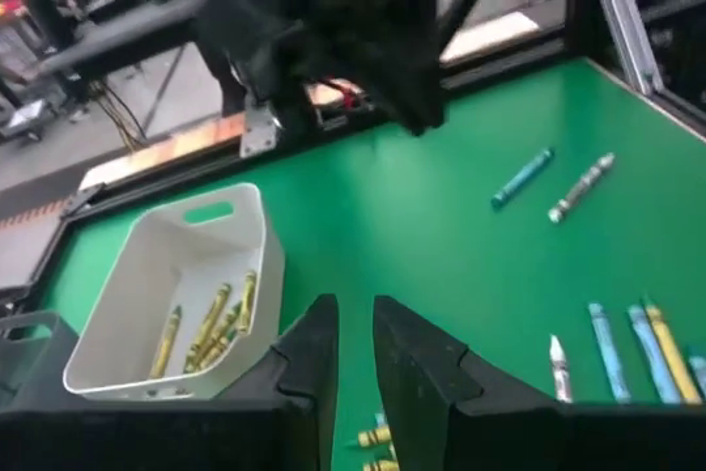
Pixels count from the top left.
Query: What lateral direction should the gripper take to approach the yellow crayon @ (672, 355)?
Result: right
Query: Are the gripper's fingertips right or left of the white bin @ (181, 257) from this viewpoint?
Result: right
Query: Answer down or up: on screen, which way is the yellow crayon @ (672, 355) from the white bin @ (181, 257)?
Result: down
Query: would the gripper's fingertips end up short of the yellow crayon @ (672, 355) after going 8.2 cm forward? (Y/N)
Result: Y
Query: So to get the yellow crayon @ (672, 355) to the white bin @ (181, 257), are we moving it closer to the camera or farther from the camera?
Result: farther
